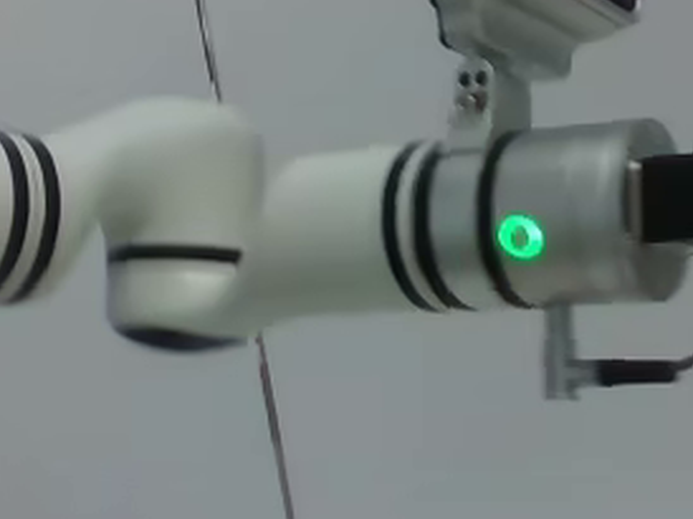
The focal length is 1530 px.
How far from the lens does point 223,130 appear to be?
0.53 meters

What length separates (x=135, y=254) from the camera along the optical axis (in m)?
0.53

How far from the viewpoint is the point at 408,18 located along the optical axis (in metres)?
0.82

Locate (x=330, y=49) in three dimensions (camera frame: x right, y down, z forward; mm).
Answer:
(-9, -112, 813)

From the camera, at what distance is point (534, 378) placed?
83.4cm

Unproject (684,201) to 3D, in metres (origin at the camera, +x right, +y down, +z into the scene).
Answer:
(0.100, -0.017, 0.453)

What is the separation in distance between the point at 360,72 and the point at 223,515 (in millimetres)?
244

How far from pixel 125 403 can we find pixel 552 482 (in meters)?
0.23

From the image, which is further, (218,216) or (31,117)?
(31,117)

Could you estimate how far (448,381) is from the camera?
2.707 ft

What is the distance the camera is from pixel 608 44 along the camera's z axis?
845 millimetres

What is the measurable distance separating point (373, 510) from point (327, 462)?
0.117ft

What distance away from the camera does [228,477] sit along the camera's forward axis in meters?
0.80

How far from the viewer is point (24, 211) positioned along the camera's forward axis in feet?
1.58

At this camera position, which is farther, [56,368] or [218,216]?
[56,368]

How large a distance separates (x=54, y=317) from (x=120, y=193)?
28.2cm

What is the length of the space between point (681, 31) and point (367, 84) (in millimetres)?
183

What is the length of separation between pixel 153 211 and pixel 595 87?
0.39 meters

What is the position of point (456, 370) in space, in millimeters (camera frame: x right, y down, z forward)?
(60, 60, 826)

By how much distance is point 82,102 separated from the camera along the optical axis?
0.79 meters

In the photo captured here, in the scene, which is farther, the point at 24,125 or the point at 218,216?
the point at 24,125
